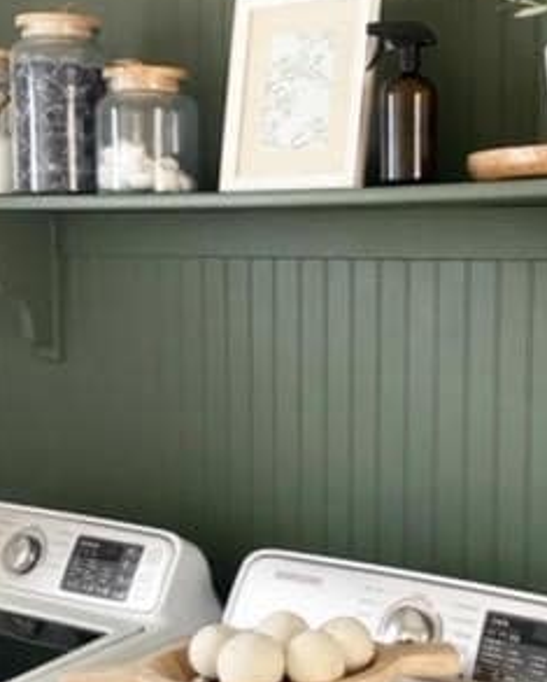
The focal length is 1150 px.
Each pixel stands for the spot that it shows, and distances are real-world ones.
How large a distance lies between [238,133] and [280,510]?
61 cm

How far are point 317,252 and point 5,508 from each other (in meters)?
0.69

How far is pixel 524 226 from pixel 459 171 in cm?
12

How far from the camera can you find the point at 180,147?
174cm

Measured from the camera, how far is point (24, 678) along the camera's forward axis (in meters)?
1.52

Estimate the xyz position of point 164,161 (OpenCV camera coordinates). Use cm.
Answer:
(-16, -26, 170)

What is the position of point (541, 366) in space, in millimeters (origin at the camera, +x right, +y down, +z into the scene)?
(367, 35, 1563)

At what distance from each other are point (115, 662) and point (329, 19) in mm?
913

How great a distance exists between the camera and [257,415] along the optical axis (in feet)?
6.07

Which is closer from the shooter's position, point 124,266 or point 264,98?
point 264,98

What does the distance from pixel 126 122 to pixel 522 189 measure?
0.67 m

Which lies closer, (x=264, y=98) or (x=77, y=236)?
(x=264, y=98)

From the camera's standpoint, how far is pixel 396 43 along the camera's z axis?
1485 millimetres

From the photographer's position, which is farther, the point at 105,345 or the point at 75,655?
the point at 105,345

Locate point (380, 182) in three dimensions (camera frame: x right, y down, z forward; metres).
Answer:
(0.14, -0.21, 1.51)

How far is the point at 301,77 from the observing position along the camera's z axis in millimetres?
1565

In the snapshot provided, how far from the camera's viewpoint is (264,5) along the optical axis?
162 cm

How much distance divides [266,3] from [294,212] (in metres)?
0.32

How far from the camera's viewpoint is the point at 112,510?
6.69 ft

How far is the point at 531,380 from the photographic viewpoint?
1572 millimetres

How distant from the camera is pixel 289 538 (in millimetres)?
1823
